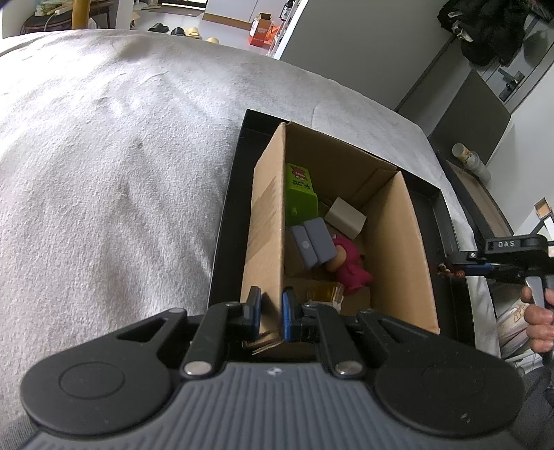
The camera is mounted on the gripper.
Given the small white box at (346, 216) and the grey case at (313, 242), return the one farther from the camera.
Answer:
The small white box
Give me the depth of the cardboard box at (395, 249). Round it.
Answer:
25 centimeters
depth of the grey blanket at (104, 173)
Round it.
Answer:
24 centimeters
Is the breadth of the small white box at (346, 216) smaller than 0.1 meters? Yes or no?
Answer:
Yes
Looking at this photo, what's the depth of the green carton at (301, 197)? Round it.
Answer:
25 centimeters
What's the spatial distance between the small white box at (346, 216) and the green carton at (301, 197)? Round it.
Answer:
8 centimeters
